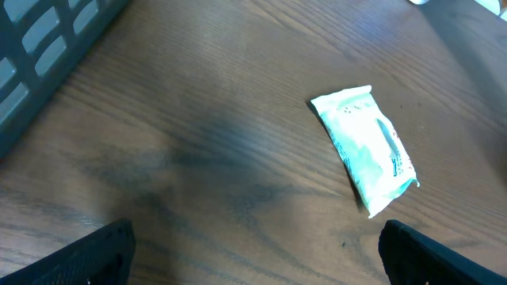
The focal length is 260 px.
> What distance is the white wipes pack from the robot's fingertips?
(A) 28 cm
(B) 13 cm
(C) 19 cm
C
